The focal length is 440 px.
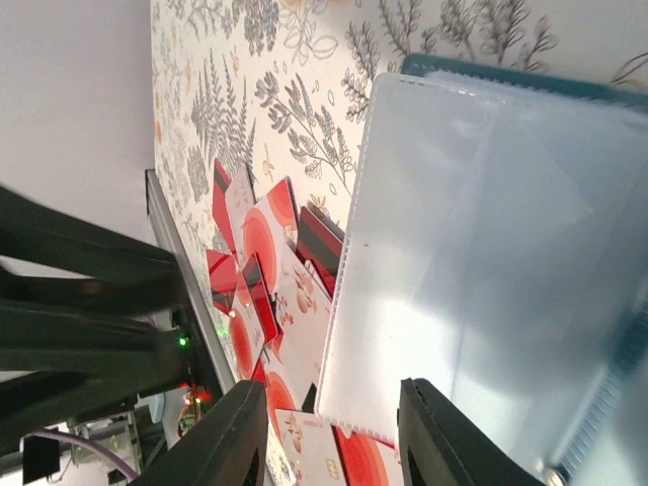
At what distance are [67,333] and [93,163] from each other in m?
0.601

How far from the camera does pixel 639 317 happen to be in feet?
0.281

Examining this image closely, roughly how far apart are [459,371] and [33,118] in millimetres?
607

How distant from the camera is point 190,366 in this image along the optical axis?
0.450 metres

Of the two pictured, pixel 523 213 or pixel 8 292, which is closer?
pixel 523 213

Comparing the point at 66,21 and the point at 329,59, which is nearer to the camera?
the point at 329,59

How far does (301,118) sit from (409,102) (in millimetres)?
109

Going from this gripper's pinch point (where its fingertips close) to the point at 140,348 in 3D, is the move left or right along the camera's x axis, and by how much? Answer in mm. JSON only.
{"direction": "left", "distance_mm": 40}

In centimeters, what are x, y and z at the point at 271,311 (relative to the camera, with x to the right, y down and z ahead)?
(-3.1, 4.1, 26.1)

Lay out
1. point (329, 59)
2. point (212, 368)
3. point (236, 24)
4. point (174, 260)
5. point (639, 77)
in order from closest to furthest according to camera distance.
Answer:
point (639, 77)
point (174, 260)
point (329, 59)
point (236, 24)
point (212, 368)

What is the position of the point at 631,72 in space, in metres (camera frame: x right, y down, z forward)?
(0.058, -0.032, 0.081)

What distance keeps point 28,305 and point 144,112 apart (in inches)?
22.43

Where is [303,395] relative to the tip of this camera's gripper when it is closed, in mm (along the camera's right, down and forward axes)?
(-15, 49, 142)

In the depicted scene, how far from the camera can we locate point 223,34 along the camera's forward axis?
0.921ft

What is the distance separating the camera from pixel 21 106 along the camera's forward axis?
52.2 centimetres

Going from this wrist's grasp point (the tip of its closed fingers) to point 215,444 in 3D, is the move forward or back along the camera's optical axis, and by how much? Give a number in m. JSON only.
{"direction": "back", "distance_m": 0.031}

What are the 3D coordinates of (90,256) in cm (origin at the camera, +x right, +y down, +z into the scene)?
(-5.3, 0.3, 10.0)

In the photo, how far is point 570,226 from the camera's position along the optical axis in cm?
9.2

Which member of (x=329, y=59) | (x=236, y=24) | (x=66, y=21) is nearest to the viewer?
(x=329, y=59)

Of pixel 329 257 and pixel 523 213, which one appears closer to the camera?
pixel 523 213

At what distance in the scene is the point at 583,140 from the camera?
0.087 m

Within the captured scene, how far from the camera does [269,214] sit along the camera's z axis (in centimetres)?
24.5

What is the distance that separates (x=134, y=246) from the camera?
0.101 m

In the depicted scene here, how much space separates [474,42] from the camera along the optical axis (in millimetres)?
112

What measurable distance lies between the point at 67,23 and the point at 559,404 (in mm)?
591

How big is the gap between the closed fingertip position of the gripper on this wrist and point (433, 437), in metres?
0.032
